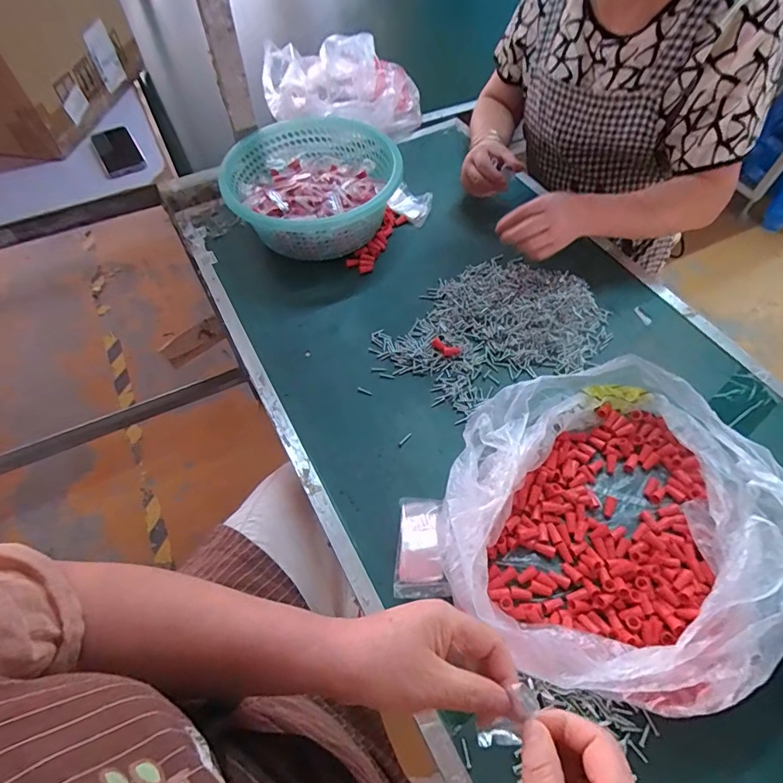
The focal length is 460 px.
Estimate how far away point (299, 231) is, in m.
0.693
